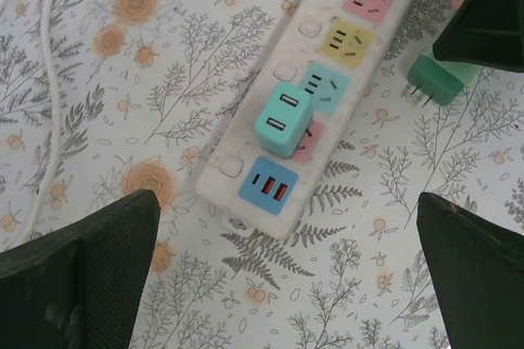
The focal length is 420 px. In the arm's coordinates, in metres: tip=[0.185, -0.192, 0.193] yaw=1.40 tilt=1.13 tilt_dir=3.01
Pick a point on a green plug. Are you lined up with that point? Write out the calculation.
Green plug: at (442, 81)
Going straight down, the gripper lands at: (308, 232)
Gap right in the image ~ 0.106 m
Gap up in the image ~ 0.112 m
Image right, in the arm's axes = (cos(yaw), sin(yaw)) = (cos(1.40), sin(1.40)) = (0.170, 0.985)
Image up, in the arm's axes = (-sin(yaw), cos(yaw)) = (-0.985, 0.170)
Move = gap right * image right + gap up * image up = 0.106 * (0.170, 0.985) + 0.112 * (-0.985, 0.170) = (-0.092, 0.123) m
Target = tip + move = (0.185, -0.192) + (-0.092, 0.123) = (0.093, -0.069) m
Length of the move = sqrt((-0.092)**2 + 0.123**2) = 0.154 m
Lined up (within 0.02 m)? 0.154 >= 0.02, so no
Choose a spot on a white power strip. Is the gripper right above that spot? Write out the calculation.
White power strip: at (327, 54)
Going straight down, the gripper lands at: (308, 232)
Gap right in the image ~ 0.018 m
Gap up in the image ~ 0.134 m
Image right, in the arm's axes = (cos(yaw), sin(yaw)) = (cos(1.40), sin(1.40)) = (0.170, 0.985)
Image up, in the arm's axes = (-sin(yaw), cos(yaw)) = (-0.985, 0.170)
Move = gap right * image right + gap up * image up = 0.018 * (0.170, 0.985) + 0.134 * (-0.985, 0.170) = (-0.129, 0.041) m
Target = tip + move = (0.185, -0.192) + (-0.129, 0.041) = (0.056, -0.151) m
Length of the move = sqrt((-0.129)**2 + 0.041**2) = 0.135 m
Lined up (within 0.02 m)? 0.135 >= 0.02, so no
